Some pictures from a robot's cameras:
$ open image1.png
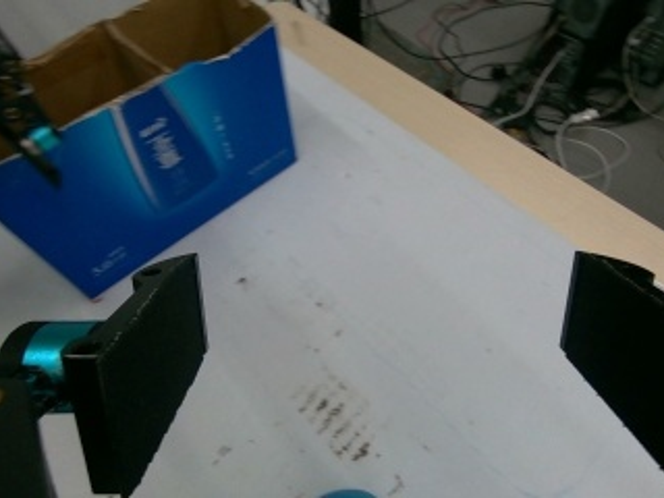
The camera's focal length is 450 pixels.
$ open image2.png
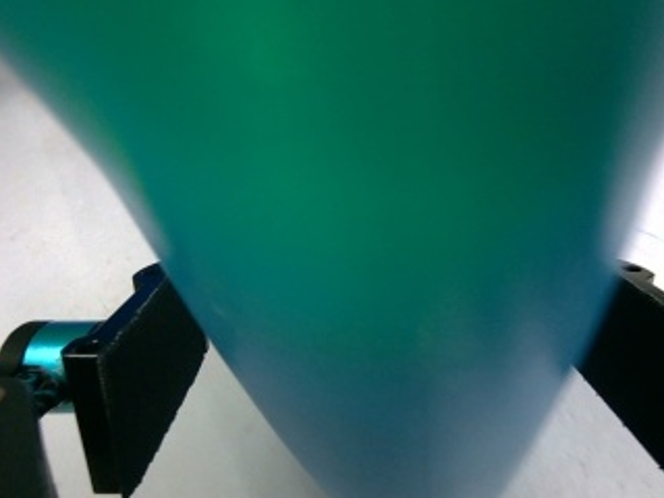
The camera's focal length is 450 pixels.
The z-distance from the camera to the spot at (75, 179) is 248 mm.
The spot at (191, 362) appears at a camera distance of 95 mm.
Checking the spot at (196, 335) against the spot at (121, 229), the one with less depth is the spot at (196, 335).
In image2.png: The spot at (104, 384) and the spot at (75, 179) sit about 221 mm from each other.
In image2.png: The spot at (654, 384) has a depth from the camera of 74 mm.
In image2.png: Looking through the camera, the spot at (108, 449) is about 66 mm away.
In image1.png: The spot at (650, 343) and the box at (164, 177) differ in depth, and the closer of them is the spot at (650, 343).
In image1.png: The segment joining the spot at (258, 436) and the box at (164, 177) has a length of 224 mm.
